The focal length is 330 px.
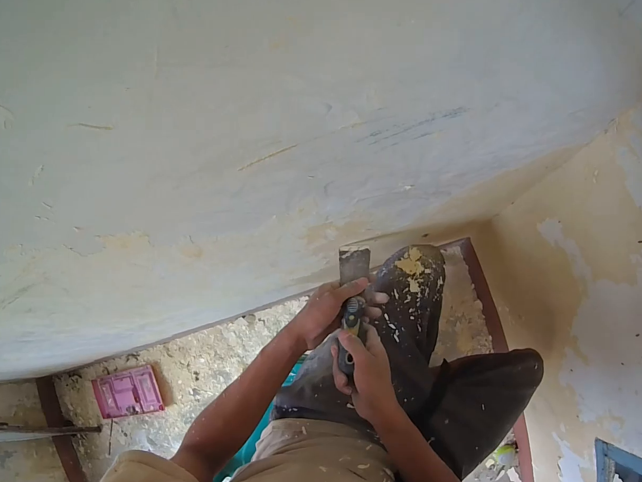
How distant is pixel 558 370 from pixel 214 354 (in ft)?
3.212

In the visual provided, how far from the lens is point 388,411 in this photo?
32.9 cm

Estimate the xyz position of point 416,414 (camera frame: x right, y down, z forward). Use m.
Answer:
(0.150, 0.271, 0.440)

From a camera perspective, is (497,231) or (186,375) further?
(186,375)

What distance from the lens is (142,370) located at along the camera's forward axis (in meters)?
0.950

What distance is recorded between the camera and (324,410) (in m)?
0.431

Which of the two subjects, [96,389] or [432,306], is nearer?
[432,306]

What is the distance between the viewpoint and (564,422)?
509 mm

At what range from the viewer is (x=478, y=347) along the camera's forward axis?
2.948ft

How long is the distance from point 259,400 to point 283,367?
0.054 metres

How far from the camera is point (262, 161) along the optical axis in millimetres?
192

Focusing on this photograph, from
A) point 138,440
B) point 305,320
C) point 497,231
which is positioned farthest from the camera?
point 138,440

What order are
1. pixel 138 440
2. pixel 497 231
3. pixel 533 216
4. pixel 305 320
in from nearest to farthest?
pixel 305 320, pixel 533 216, pixel 497 231, pixel 138 440

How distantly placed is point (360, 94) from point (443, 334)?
0.924 metres

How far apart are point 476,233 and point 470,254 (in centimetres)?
10.9

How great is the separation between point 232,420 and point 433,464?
261mm

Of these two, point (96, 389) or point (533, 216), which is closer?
point (533, 216)

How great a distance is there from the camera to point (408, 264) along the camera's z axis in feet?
1.836

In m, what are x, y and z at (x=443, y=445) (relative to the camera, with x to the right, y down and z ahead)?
(0.192, 0.318, 0.409)

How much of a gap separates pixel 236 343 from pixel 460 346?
0.713 m

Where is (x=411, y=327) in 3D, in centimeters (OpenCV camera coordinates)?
(15.0, 14.1, 50.7)

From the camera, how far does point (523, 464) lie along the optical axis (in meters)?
0.734

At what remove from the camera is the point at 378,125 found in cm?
19.6
